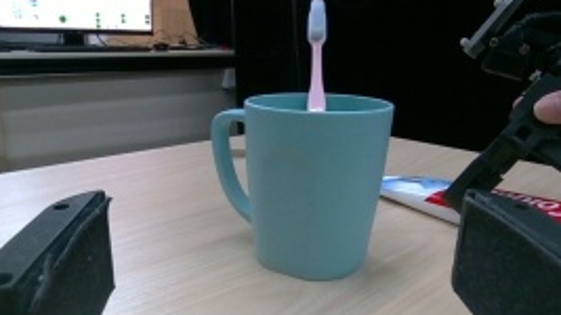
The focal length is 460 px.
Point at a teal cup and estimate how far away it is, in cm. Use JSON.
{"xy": [316, 150], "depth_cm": 23.8}
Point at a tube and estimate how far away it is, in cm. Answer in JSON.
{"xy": [414, 192], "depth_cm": 38.5}
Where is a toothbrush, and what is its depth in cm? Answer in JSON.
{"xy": [316, 22], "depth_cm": 31.6}
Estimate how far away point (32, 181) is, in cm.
45.3
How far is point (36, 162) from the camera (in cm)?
143.0
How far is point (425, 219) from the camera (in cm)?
36.4
